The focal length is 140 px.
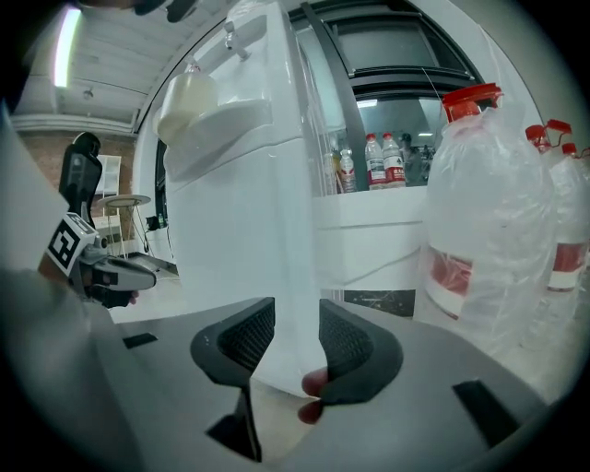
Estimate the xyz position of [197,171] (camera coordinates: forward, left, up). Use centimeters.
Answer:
(16.4, 13.7, 8.3)

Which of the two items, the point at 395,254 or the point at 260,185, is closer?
the point at 260,185

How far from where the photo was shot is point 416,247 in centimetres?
30.4

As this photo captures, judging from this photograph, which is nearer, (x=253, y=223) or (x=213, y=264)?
(x=253, y=223)

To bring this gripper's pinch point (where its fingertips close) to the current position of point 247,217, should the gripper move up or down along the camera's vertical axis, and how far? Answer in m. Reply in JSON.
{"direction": "up", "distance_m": 0.067}

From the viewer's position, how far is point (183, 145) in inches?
5.45

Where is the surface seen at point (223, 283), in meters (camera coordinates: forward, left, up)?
(0.177, 0.102, -0.074)

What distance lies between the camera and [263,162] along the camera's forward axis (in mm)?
125

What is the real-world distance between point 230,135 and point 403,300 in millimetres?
529

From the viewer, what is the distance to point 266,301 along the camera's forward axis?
0.094m

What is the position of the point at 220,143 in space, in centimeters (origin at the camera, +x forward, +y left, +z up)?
(13.6, 8.7, 10.2)

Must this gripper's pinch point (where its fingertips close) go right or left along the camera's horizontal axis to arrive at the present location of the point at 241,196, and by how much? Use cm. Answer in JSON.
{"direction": "left", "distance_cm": 5.0}

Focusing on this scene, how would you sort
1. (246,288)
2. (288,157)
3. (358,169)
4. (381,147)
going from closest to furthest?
1. (288,157)
2. (246,288)
3. (381,147)
4. (358,169)

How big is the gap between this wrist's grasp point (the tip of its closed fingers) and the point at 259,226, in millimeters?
72

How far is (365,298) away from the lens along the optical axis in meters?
0.366

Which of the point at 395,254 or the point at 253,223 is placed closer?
the point at 253,223

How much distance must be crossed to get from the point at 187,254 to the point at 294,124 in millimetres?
248

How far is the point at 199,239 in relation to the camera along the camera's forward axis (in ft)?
0.590

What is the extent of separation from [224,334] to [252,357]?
0.118ft

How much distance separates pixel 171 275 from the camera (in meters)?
0.881

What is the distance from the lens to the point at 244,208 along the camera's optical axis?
14.0 cm

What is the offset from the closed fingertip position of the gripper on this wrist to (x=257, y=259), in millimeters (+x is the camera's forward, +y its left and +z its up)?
(42, 35, 22)

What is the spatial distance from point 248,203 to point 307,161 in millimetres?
70

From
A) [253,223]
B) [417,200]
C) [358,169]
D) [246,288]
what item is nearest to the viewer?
[253,223]

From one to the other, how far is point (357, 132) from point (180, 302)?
3.792 feet

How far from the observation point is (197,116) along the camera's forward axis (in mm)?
113

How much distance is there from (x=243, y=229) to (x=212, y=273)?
9.9 cm
